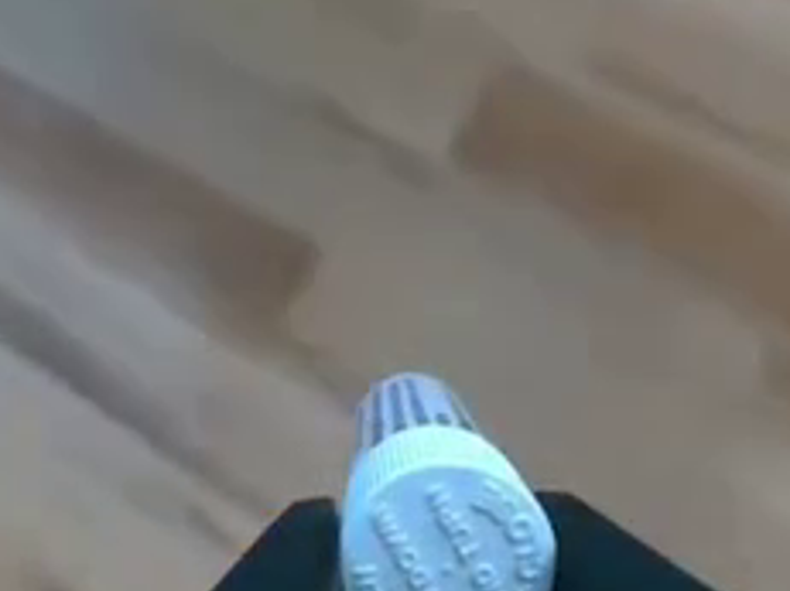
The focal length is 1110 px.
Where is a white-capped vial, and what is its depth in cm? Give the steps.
Location: (449, 558)
Edge pixels: (343, 520), (548, 520)
Span in the image = 548 − 343 = 205 px
True span ≈ 1.8 cm
Depth = focal length × true span / span in the image = 1110 × 1.8 / 205 = 9.7 cm
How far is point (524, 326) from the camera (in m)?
0.34
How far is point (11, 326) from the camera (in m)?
0.40
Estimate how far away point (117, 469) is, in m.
0.37
